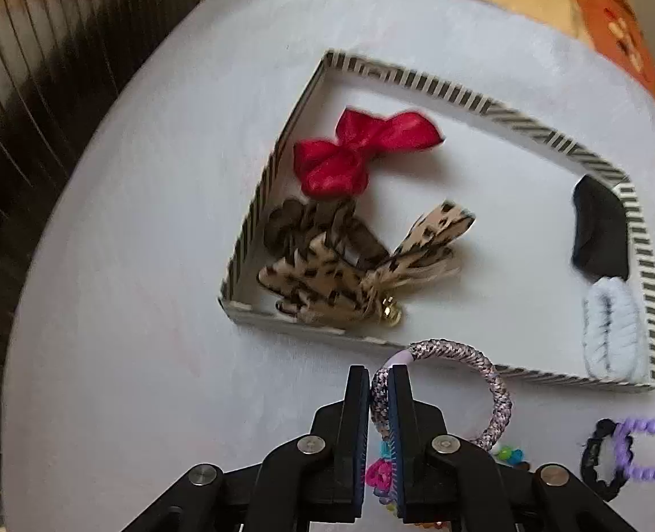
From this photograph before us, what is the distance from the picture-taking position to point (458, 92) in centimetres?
26.1

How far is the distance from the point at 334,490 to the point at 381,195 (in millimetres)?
203

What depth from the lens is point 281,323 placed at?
16.9cm

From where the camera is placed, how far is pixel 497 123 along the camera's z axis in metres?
0.28

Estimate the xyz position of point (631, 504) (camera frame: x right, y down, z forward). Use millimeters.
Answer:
(250, 204, 158)

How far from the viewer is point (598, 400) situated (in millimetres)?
196

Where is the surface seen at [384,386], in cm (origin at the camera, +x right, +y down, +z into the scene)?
(2.0, 4.3, 11.8)

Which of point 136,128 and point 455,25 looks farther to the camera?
point 455,25

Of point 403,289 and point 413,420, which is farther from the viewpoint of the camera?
point 403,289

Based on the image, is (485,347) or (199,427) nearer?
(199,427)

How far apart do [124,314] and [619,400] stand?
1.216 feet

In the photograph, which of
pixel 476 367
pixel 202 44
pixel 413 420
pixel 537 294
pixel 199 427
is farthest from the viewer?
pixel 202 44

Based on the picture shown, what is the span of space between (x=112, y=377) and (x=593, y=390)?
33.2 cm

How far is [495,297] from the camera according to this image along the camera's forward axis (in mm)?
220

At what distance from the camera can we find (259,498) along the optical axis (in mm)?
61

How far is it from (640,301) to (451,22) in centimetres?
35.4

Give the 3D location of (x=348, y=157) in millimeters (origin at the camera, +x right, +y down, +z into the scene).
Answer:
(13, -72, 225)

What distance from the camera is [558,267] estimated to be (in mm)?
238

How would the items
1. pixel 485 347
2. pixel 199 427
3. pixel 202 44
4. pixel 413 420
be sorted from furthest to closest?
pixel 202 44
pixel 485 347
pixel 199 427
pixel 413 420

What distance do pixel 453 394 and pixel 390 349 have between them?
5.9cm

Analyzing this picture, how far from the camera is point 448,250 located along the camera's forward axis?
7.99 inches

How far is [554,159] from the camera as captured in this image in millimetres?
284

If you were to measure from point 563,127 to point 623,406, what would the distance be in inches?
12.11
